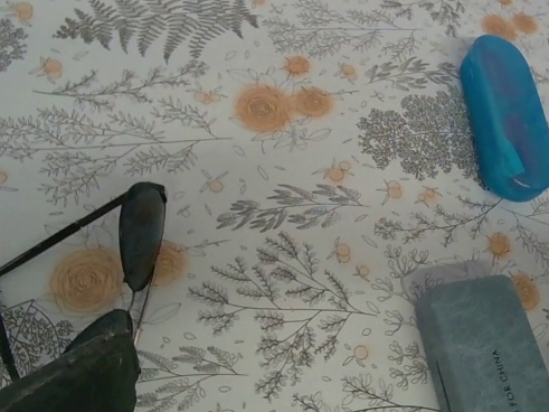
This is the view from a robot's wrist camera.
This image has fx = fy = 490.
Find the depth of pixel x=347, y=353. ~0.310 metres.
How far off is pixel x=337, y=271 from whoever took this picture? ~0.332 metres.
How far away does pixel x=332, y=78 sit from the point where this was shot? ~0.406 metres.
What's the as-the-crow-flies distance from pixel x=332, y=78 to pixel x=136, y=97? ~0.156 metres.
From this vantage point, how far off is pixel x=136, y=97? ~0.371 metres.
